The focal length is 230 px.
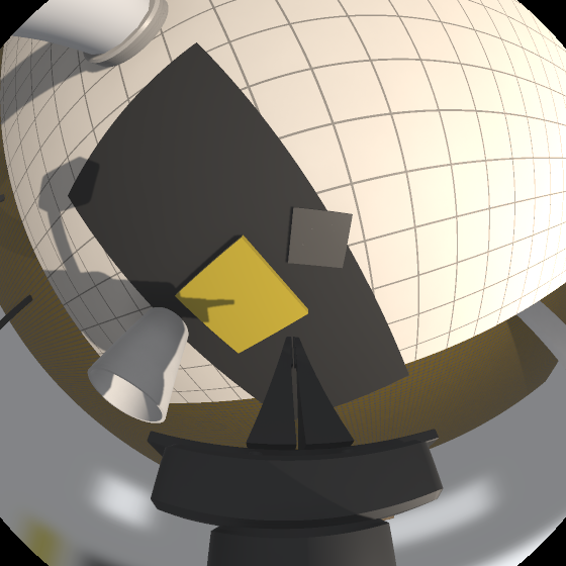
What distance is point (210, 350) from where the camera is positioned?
0.810 ft

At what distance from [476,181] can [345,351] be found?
0.227 metres

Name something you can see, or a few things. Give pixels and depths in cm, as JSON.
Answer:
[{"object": "cup", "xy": [143, 366], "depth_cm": 14.8}, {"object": "tile", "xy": [242, 297], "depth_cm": 20.2}]

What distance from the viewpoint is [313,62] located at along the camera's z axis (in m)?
0.113

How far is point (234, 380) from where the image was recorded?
273 mm

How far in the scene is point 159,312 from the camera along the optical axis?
0.689 feet

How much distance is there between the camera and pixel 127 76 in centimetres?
10.8

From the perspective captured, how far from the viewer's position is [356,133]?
14.0 centimetres

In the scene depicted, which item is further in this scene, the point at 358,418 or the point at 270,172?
the point at 358,418

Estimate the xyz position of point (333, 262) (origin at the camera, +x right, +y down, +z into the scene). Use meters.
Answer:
(0.042, -0.017, 0.188)

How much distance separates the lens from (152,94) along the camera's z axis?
0.121m

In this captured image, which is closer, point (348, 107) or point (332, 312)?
point (348, 107)

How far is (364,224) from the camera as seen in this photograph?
6.90 inches

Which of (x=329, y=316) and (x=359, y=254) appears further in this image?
(x=329, y=316)

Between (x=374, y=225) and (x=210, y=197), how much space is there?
135 mm

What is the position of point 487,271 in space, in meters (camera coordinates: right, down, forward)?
(0.235, -0.013, 0.189)

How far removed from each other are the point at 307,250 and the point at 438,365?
2007mm

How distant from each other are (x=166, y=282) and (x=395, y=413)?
2526mm
